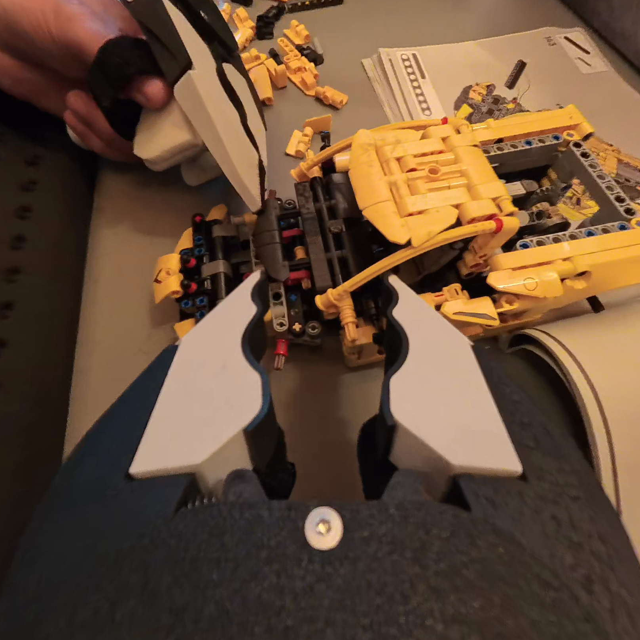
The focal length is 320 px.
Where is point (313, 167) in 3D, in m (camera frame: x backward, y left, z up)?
(-0.168, 0.004, 0.082)

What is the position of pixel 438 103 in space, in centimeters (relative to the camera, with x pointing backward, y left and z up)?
(-24.7, -9.5, 17.5)

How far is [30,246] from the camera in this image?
19.0cm

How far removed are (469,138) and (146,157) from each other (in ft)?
0.532

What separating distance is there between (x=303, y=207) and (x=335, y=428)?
0.116m

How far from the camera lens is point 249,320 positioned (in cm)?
10.2

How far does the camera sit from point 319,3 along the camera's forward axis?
294 millimetres

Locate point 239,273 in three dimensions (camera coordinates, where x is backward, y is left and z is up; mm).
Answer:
(-172, 44, 26)

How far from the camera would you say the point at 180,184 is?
0.229 m

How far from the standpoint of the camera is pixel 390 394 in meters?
0.077

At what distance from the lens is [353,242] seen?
0.494ft

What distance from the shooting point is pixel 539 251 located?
0.139 m

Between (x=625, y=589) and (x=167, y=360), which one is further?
(x=167, y=360)

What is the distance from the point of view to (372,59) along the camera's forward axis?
26.9 centimetres

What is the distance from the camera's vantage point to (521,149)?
165mm

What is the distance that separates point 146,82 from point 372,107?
0.171 m

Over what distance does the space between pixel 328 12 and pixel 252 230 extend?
0.916 feet

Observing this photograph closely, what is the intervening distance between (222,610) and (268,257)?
0.134m

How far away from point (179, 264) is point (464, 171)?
14.7 cm

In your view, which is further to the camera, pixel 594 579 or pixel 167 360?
pixel 167 360

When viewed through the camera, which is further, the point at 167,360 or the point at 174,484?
the point at 167,360
